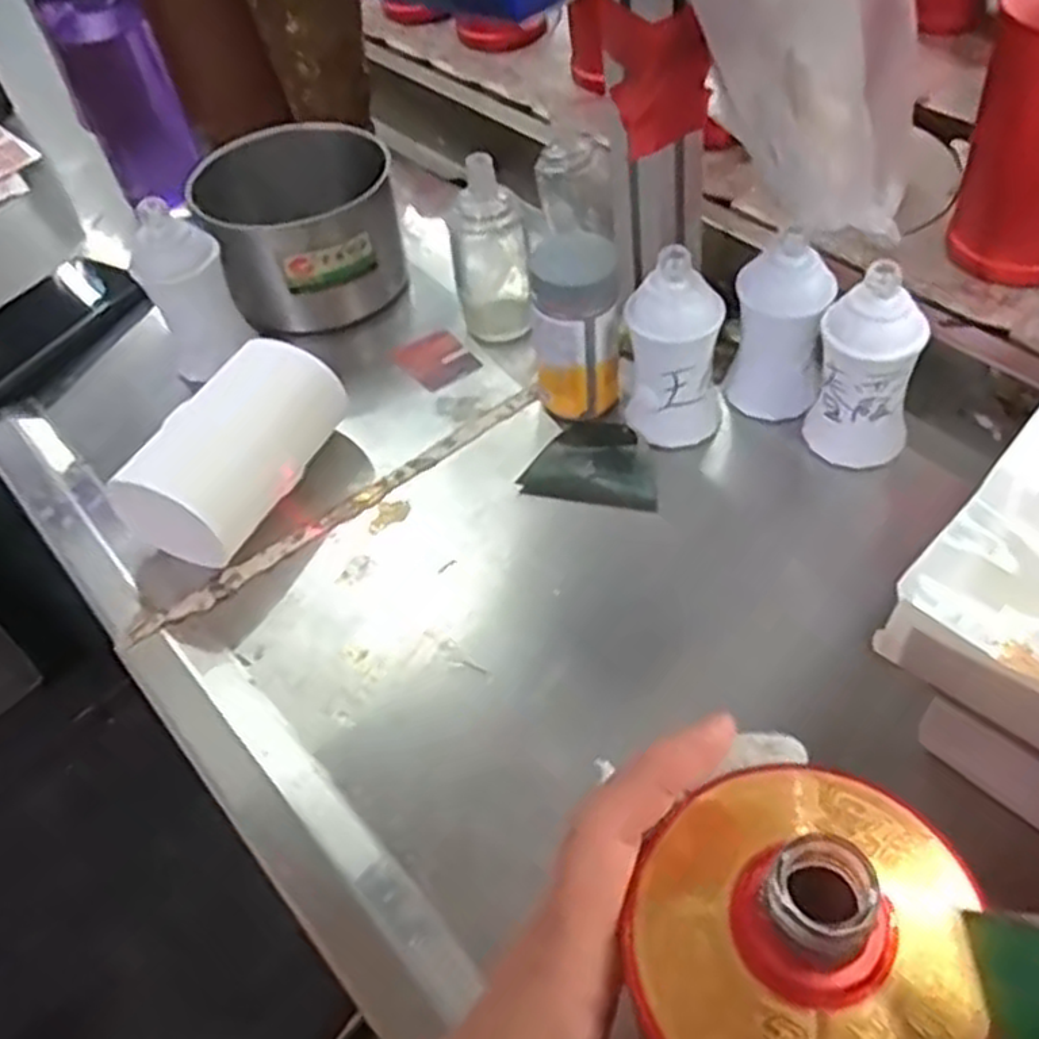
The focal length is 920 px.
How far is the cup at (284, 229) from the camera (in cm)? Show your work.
Edges: (193, 219), (399, 219)
Actual span ~ 14.9 cm
Apparent span = 399 - 193 = 206 px
Depth = focal length * actual span / apparent span = 920 * 14.9 / 206 = 66.5 cm
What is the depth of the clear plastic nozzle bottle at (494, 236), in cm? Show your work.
Edges: (477, 150), (502, 343)
Actual span ~ 13.2 cm
Apparent span = sqrt((502 - 477)**2 + (343 - 150)**2) = 195 px
Depth = focal length * actual span / apparent span = 920 * 13.2 / 195 = 62.3 cm
